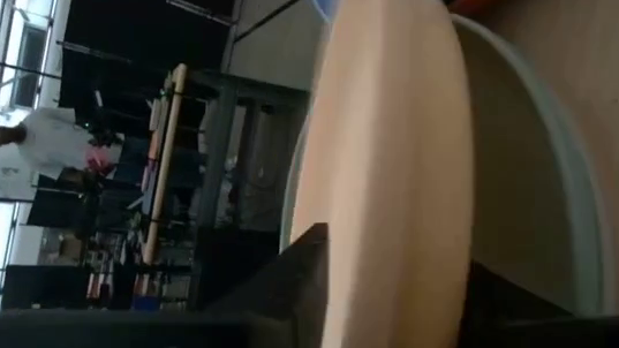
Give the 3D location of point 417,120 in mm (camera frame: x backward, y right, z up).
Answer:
(-74, 22, 11)

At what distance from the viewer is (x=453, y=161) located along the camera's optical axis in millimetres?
73

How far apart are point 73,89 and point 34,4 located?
665mm

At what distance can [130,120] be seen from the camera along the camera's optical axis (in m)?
2.985

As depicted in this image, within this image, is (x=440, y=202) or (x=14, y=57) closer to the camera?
(x=440, y=202)

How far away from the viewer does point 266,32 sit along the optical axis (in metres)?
2.792

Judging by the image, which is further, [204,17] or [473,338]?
[204,17]

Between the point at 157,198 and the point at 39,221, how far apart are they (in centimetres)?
127.1

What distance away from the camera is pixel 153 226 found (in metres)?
2.212

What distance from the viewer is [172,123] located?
223.0 cm

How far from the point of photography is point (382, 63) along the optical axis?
3.10 inches

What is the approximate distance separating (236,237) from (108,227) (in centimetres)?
126.4

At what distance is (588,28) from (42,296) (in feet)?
8.642

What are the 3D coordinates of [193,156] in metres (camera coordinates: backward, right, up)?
(-2.251, -0.682, 0.104)

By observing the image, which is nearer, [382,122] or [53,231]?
[382,122]

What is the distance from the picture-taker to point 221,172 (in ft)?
7.160

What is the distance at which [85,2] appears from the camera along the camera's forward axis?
9.724ft

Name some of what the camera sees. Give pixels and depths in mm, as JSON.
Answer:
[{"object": "tan plate", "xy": [395, 175], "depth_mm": 70}]
